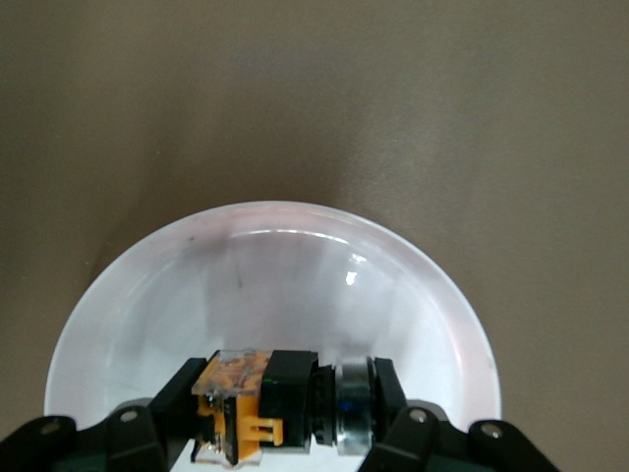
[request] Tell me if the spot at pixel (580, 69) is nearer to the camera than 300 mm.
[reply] yes
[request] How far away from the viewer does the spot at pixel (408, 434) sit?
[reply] Looks like 103 mm.
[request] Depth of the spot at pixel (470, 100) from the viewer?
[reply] 154 mm or so.
